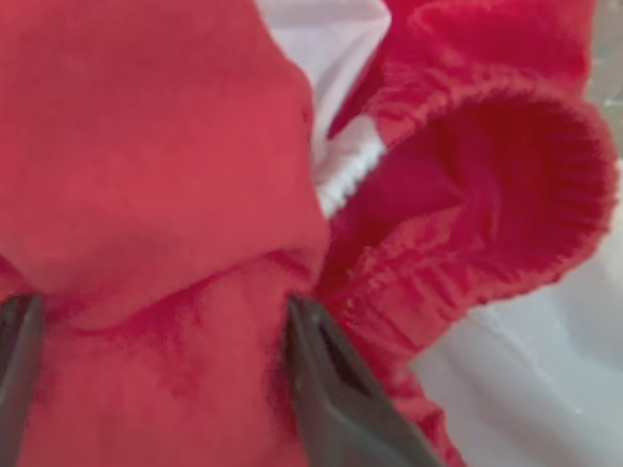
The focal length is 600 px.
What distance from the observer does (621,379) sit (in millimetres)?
161

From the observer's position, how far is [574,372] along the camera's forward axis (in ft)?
0.525

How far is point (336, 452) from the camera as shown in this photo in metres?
0.084

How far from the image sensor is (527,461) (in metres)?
0.161
